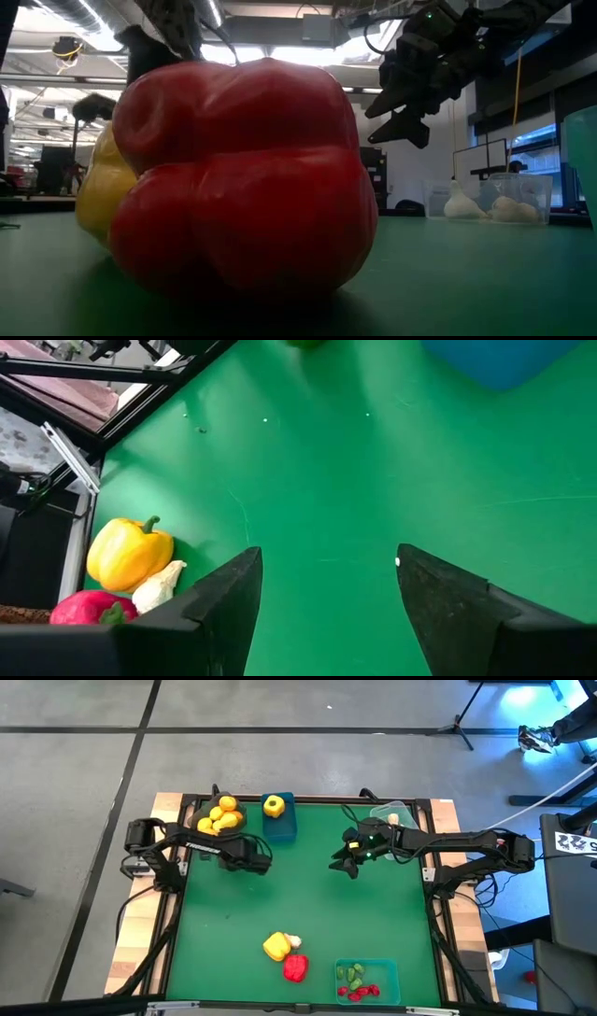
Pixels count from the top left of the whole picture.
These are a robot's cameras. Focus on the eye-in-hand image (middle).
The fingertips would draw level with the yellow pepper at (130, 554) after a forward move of 184 millimeters.
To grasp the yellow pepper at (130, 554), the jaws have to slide left.
